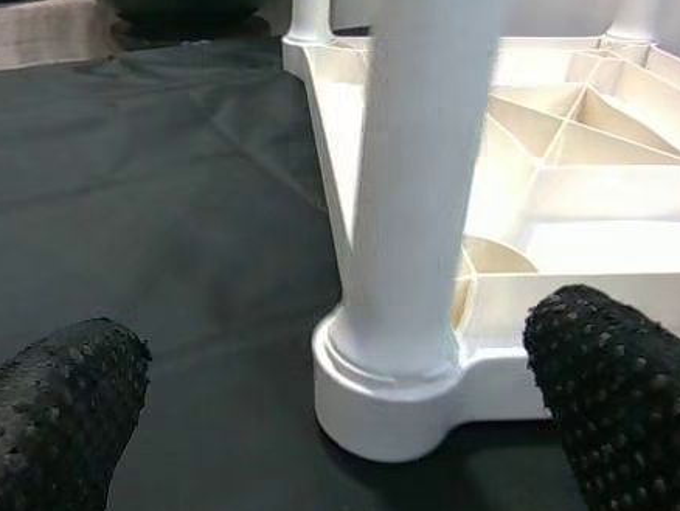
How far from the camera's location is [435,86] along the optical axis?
0.177m

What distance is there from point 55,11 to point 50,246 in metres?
0.932

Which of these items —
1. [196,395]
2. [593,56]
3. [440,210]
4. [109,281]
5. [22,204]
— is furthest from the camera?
[593,56]

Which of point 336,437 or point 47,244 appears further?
point 47,244

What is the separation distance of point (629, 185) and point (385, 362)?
0.730ft

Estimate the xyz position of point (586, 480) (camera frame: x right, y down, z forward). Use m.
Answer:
(0.032, 0.030, 0.085)

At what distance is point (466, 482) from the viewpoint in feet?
0.734

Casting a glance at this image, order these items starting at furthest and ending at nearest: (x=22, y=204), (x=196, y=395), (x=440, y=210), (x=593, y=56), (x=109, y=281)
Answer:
(x=593, y=56)
(x=22, y=204)
(x=109, y=281)
(x=196, y=395)
(x=440, y=210)

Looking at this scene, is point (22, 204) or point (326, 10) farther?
point (326, 10)

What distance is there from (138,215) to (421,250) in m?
0.241

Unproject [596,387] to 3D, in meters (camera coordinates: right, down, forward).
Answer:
(0.033, 0.017, 0.084)

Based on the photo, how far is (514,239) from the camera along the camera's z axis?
358mm

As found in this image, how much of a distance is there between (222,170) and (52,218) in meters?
0.124

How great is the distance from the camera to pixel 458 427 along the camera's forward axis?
0.246 m

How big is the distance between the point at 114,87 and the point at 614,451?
0.628m

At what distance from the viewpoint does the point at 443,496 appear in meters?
0.219

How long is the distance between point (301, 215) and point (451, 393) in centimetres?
19.6

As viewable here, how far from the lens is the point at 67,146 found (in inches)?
19.02

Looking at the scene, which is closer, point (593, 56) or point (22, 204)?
point (22, 204)

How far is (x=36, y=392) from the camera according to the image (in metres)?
0.069

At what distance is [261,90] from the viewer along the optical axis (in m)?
0.620

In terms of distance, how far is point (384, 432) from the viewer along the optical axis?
224 millimetres

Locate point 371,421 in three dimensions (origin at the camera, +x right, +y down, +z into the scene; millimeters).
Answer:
(11, 58, 223)
